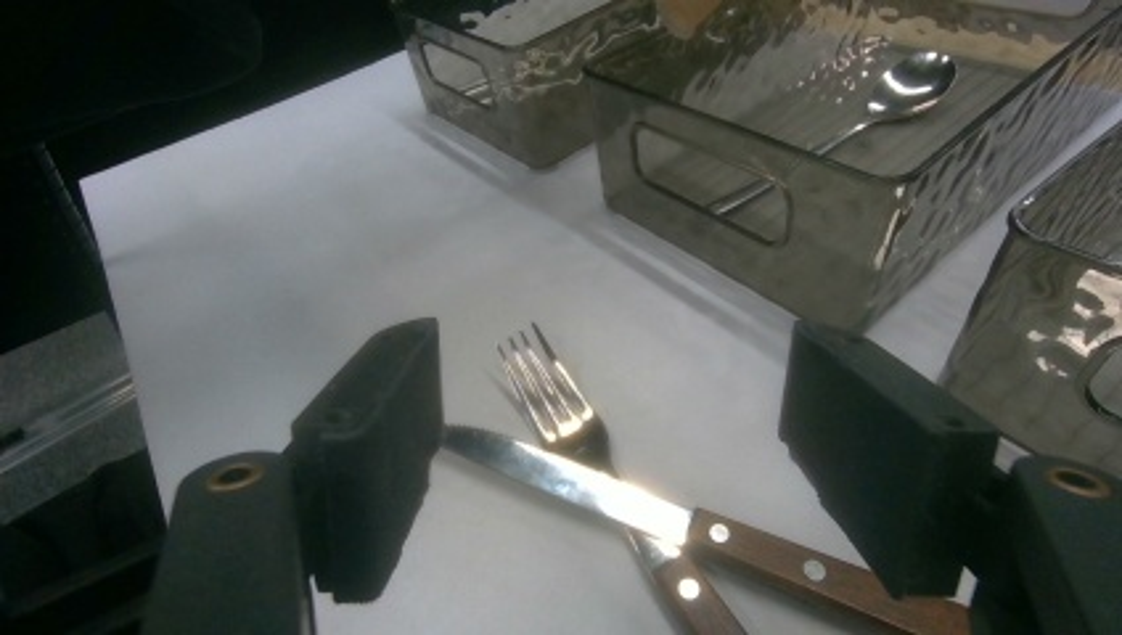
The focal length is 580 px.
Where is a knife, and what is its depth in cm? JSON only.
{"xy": [808, 575], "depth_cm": 16.3}
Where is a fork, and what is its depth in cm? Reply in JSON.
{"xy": [570, 429], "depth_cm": 22.1}
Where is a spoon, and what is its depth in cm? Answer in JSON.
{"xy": [914, 85], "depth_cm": 31.6}
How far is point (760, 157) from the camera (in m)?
0.207
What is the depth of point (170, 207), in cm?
39.4
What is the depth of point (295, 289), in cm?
31.0
